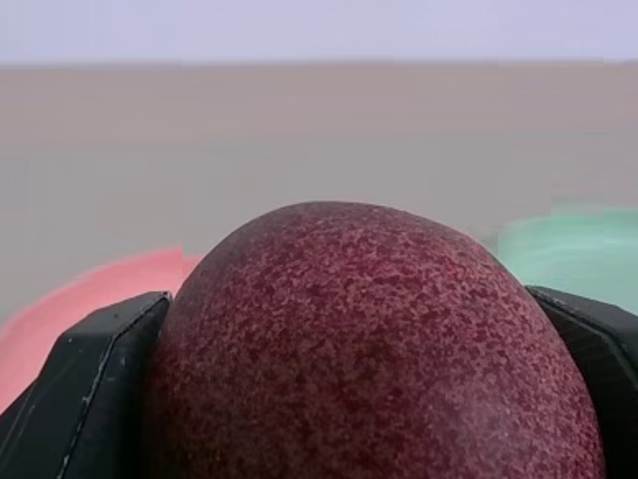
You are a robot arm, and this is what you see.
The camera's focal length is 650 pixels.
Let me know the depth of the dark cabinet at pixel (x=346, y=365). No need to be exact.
No dark cabinet visible
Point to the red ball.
(x=374, y=423)
